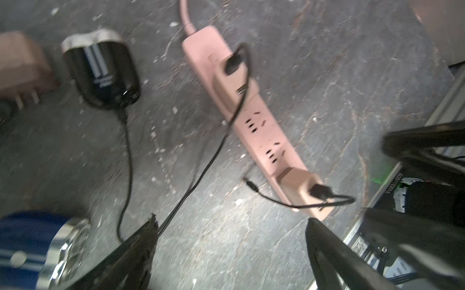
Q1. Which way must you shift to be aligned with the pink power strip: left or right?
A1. right

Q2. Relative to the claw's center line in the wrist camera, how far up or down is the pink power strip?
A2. 0.5 in up

